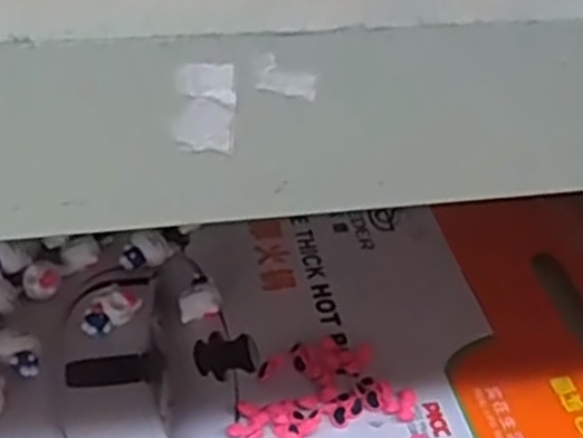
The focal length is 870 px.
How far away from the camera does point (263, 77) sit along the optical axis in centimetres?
23.7

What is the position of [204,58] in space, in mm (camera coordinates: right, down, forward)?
(-23, -42, 231)

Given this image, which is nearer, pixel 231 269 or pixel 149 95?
pixel 149 95

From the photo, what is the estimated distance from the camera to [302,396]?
477 mm

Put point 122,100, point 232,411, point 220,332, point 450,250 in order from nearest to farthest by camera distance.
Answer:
point 122,100 → point 232,411 → point 220,332 → point 450,250

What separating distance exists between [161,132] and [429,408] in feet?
0.953

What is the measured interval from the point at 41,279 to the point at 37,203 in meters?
0.293

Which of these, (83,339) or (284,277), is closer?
(83,339)

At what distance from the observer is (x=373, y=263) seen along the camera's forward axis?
57.4 centimetres

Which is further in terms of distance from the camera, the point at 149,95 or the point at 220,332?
the point at 220,332

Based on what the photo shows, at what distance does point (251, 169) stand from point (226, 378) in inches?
10.24

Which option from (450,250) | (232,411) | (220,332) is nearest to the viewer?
(232,411)

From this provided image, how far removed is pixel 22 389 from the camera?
1.538 feet

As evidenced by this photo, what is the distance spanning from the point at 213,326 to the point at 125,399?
73 mm

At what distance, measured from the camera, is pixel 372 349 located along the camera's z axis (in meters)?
0.515

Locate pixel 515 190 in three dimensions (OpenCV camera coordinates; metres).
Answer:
(0.072, -0.009, 0.280)

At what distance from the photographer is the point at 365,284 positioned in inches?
22.07

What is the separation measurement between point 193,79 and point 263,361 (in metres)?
0.294

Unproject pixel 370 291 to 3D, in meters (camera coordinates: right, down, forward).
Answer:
(0.051, 0.047, 0.557)

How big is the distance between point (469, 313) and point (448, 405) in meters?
0.085

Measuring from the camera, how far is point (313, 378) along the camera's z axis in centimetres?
48.7

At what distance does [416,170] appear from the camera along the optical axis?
0.269 m

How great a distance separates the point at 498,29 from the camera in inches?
9.74
